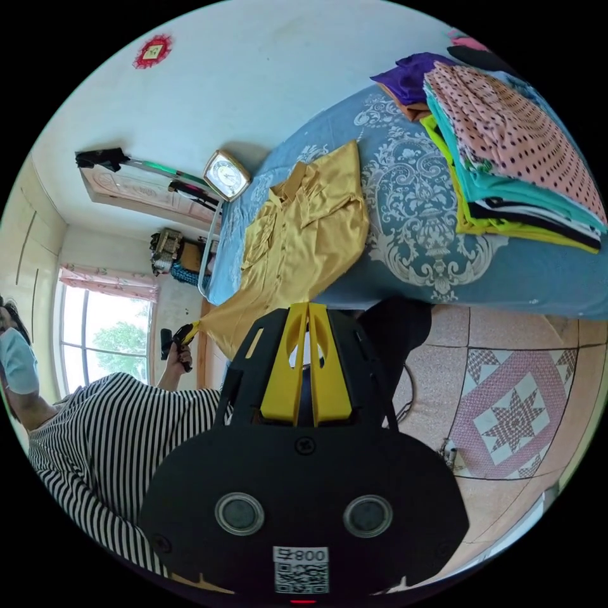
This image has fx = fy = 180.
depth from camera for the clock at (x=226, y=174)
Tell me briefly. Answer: The clock at (x=226, y=174) is at a depth of 1373 millimetres.
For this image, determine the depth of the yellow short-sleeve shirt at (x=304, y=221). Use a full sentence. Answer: The yellow short-sleeve shirt at (x=304, y=221) is at a depth of 701 millimetres.
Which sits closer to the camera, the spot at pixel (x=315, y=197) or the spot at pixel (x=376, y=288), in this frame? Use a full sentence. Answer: Out of the spot at pixel (x=315, y=197) and the spot at pixel (x=376, y=288), closest to the camera is the spot at pixel (x=376, y=288).
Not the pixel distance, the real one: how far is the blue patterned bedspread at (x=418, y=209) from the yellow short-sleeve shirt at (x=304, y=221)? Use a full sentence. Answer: The estimated distance from the yellow short-sleeve shirt at (x=304, y=221) to the blue patterned bedspread at (x=418, y=209) is 459 millimetres.
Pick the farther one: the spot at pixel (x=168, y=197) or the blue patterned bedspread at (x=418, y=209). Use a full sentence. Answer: Comparing the blue patterned bedspread at (x=418, y=209) and the spot at pixel (x=168, y=197), the more distant object is the spot at pixel (x=168, y=197).
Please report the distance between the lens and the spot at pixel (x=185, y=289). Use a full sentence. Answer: The distance between the camera and the spot at pixel (x=185, y=289) comes out to 3881 millimetres.
